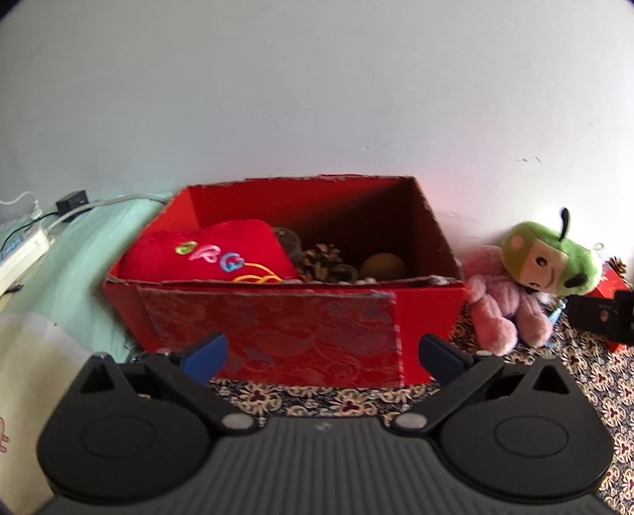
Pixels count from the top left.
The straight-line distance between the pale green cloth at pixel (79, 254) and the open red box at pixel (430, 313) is 36 cm.
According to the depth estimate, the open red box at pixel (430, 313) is 20 cm from the camera.
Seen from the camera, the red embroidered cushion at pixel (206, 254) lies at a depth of 25 cm.
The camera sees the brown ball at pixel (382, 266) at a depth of 32 cm.
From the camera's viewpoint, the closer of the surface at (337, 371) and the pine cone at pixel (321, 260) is the surface at (337, 371).
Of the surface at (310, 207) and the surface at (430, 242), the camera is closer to the surface at (430, 242).
